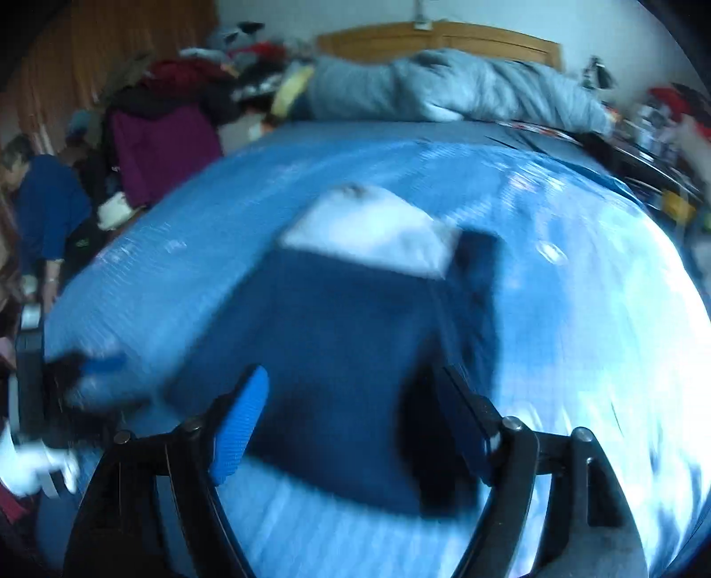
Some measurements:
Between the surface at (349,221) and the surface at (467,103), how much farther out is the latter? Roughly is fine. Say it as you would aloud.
Forty-nine centimetres.
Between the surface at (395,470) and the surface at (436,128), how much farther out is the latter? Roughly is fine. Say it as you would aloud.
Sixty-four centimetres.
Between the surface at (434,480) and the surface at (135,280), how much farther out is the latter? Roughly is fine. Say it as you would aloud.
Twenty-three centimetres.
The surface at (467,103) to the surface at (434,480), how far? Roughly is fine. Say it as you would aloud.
One hundred sixteen centimetres.
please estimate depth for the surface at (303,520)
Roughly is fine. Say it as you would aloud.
Fourteen centimetres.
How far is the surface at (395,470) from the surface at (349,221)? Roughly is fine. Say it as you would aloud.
Twenty-six centimetres.
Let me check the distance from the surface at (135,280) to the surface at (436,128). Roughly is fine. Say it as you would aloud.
Ninety-eight centimetres.
